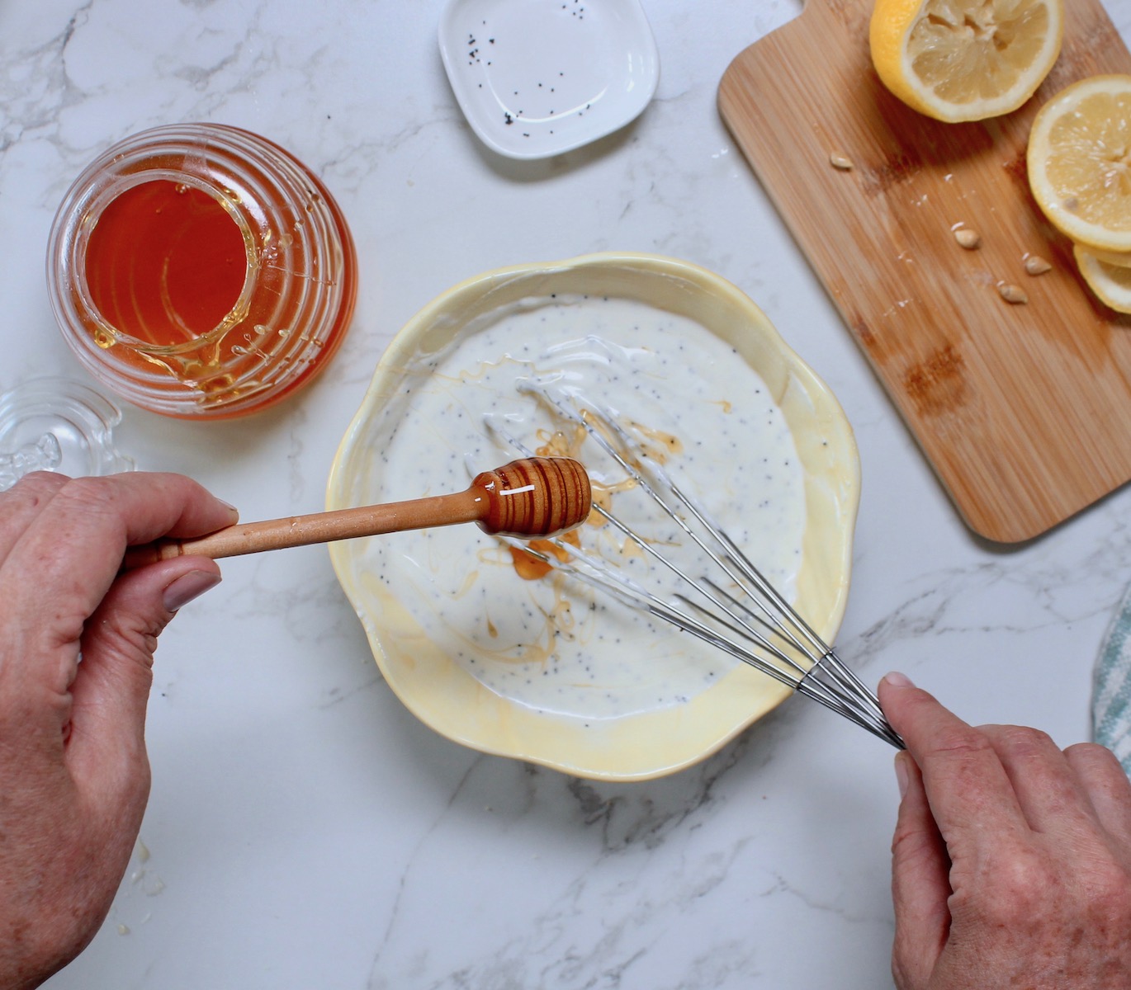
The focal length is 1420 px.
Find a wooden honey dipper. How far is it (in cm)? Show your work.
Pixel: (482, 506)
Edge pixels: (125, 556), (587, 488)
Size in pixels = √((587 - 125)² + (556 - 488)²) = 467 px
Real size ≈ 13.9 cm
Distance from the camera = focal length · real size / size in pixels = 1420 · 13.9 / 467 = 42.3 cm
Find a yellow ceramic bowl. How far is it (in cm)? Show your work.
Pixel: (648, 728)
Edge pixels: (485, 751), (725, 285)
Size in pixels = √((725 - 485)² + (751 - 285)²) = 524 px
Real size ≈ 17.8 cm
Distance from the camera = focal length · real size / size in pixels = 1420 · 17.8 / 524 = 48.2 cm
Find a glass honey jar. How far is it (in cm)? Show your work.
Pixel: (201, 271)
Edge pixels: (54, 223), (348, 320)
Size in pixels = √((348 - 54)² + (320 - 223)²) = 310 px
Real size ≈ 10.5 cm
Distance from the camera = focal length · real size / size in pixels = 1420 · 10.5 / 310 = 48.1 cm
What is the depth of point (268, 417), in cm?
51.1
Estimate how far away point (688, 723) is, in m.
0.489
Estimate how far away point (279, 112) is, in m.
0.516
